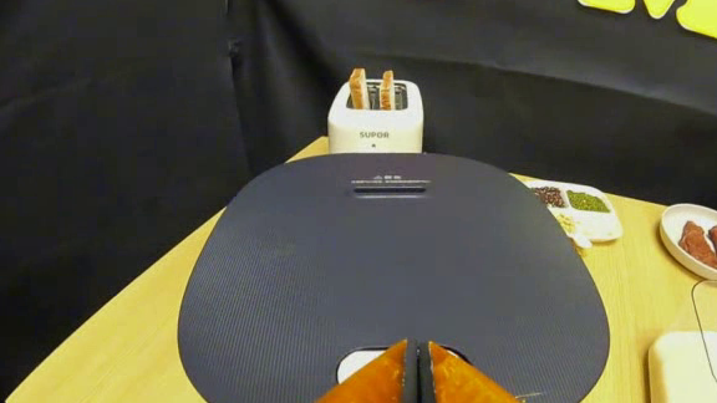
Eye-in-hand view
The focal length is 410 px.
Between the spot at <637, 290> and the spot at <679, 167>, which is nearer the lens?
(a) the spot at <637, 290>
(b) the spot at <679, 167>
a
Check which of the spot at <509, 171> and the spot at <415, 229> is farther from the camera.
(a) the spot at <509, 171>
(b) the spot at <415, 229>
a
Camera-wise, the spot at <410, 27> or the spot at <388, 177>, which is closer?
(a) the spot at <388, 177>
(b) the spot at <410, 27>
a
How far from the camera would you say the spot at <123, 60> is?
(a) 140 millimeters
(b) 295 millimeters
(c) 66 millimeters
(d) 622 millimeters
d
